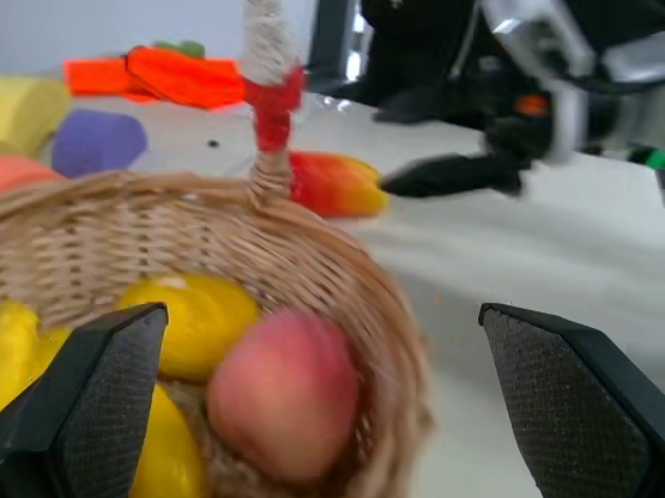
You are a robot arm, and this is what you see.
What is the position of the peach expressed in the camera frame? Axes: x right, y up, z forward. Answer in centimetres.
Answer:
(0.1, -4.1, 18.1)
